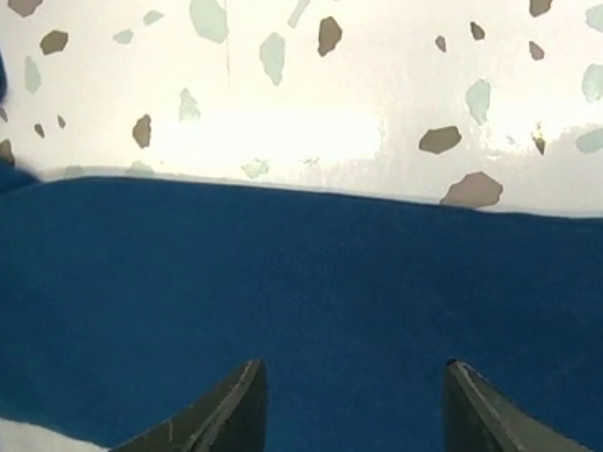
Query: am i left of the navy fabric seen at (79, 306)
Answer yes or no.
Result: No.
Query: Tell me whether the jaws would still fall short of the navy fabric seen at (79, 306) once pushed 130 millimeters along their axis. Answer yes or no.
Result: No.
